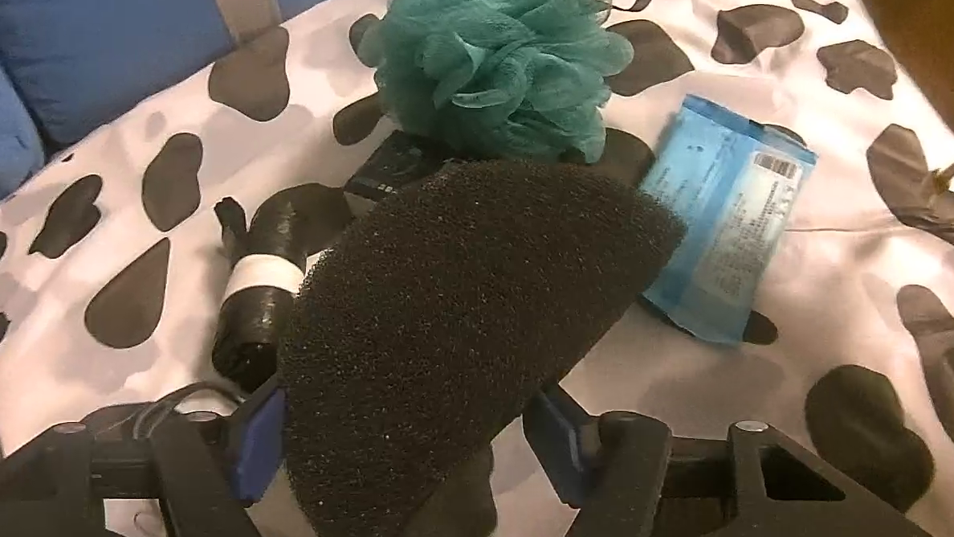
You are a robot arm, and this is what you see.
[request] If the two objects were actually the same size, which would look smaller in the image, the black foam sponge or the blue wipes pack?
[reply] the blue wipes pack
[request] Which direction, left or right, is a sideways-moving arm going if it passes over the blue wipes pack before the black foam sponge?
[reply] left
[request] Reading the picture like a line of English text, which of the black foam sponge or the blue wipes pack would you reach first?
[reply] the black foam sponge
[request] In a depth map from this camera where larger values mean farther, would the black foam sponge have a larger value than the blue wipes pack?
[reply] no
